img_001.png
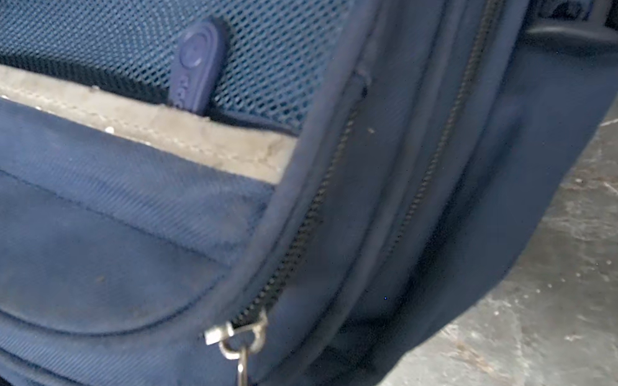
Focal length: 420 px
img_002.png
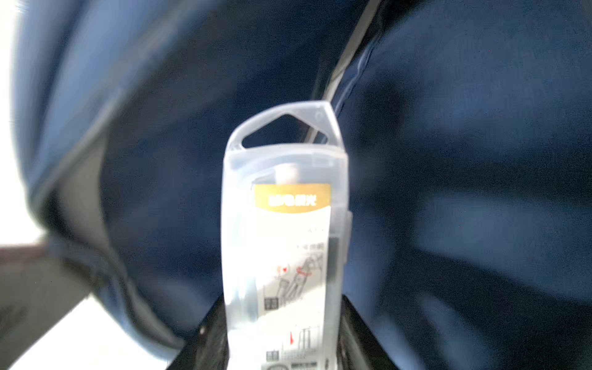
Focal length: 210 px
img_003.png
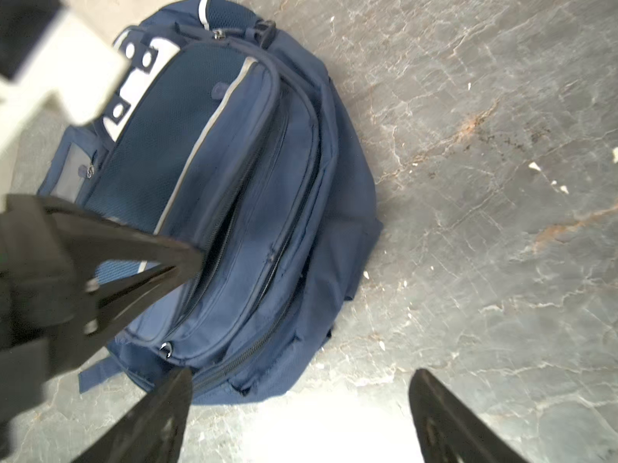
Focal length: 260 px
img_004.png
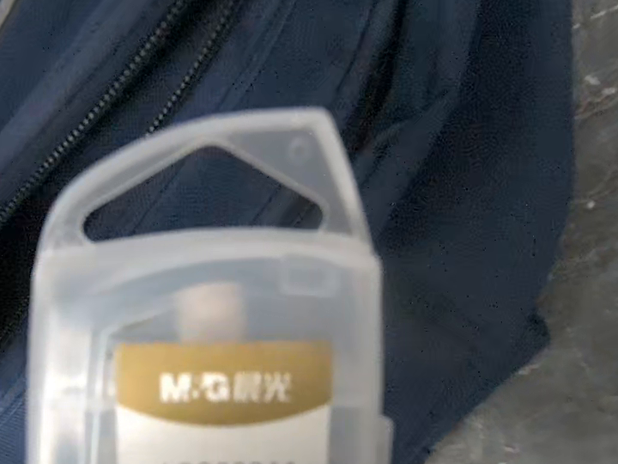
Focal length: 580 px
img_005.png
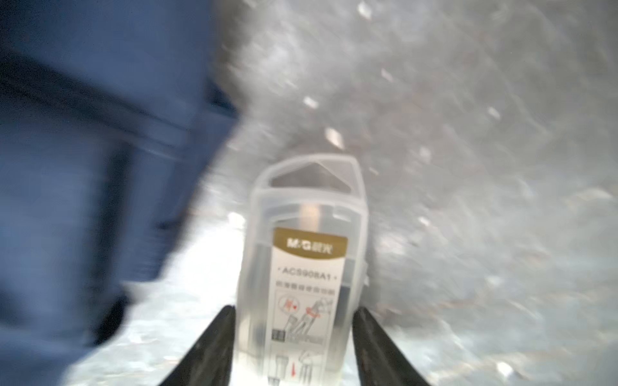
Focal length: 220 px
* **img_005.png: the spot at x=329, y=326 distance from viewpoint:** 78 millimeters
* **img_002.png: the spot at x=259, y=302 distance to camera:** 66 millimeters
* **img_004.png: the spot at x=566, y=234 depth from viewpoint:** 178 millimeters
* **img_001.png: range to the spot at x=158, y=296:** 88 millimeters
